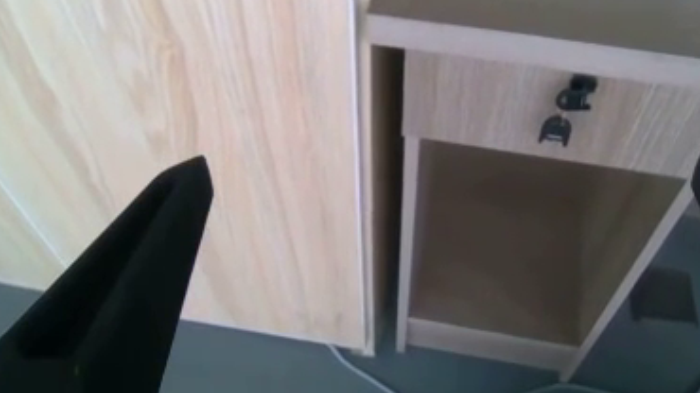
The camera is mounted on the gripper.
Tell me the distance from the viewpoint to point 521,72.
Maybe 483 millimeters.
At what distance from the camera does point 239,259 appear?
About 762 millimeters from the camera.
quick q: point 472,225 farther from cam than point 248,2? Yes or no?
yes
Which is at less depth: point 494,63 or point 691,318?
Point 494,63 is closer to the camera.
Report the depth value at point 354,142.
565 millimeters from the camera.
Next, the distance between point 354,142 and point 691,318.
That's roughly 770 millimeters.
